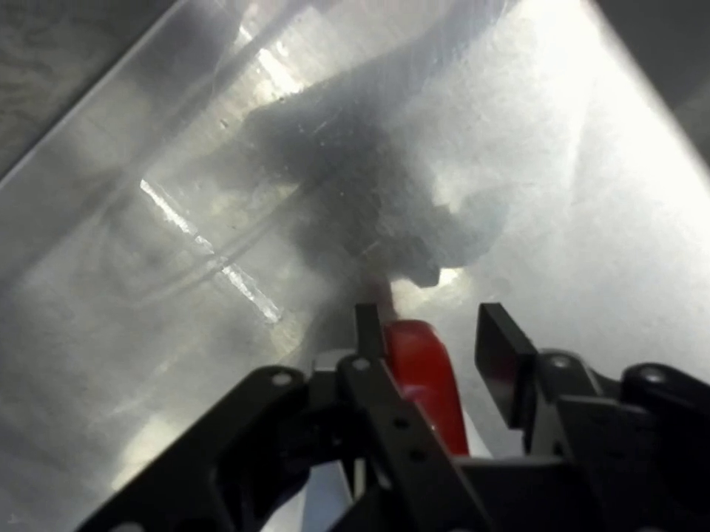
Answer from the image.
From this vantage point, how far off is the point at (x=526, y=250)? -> About 21.2 cm.
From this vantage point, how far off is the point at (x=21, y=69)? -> About 14.2 cm.
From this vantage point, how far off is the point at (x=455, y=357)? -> About 22.3 cm.
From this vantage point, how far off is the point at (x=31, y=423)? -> About 22.3 cm.
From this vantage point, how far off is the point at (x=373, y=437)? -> About 9.5 cm.
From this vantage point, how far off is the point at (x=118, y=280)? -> About 20.8 cm.
